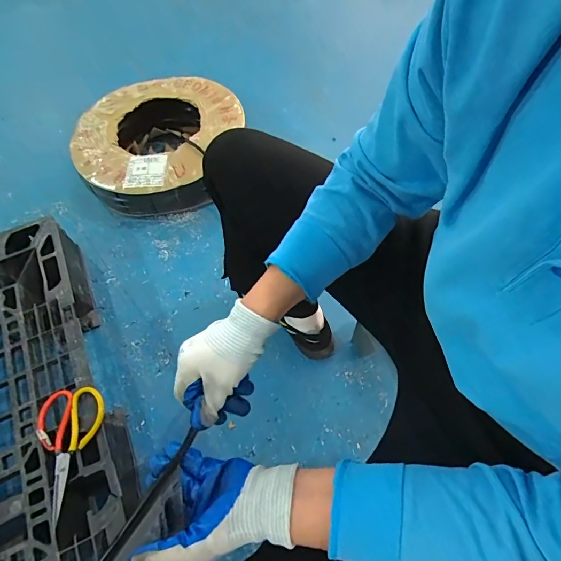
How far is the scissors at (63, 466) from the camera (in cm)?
63.8
